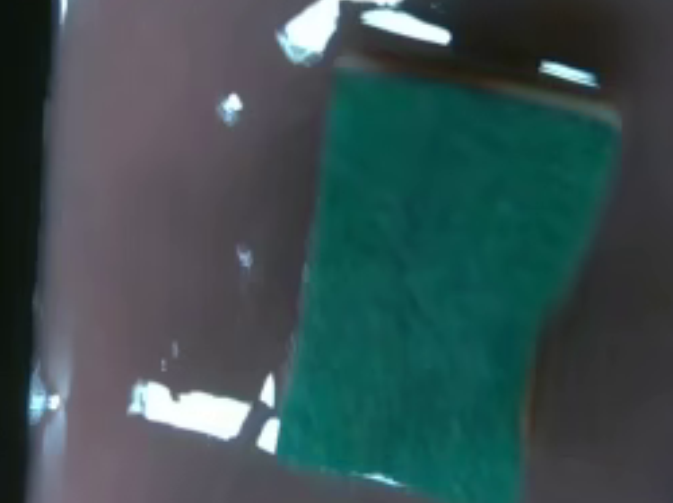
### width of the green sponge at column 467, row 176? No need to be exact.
About 5 centimetres.

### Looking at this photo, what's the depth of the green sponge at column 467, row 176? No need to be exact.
About 18 centimetres.

